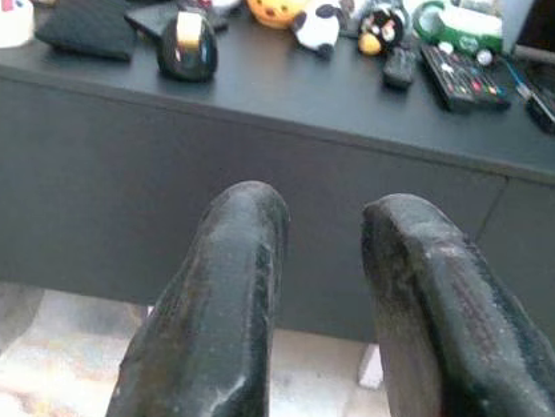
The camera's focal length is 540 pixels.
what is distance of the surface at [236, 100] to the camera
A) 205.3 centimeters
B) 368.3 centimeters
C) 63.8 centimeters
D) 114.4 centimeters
C)
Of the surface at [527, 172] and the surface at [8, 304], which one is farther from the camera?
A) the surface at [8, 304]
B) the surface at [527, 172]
A)
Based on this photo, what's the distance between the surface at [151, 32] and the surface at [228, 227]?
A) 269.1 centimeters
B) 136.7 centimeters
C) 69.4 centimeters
C)
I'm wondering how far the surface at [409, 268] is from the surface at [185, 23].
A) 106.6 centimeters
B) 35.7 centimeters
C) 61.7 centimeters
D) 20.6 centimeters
C)
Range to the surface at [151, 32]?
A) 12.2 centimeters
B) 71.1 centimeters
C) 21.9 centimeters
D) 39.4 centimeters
B)
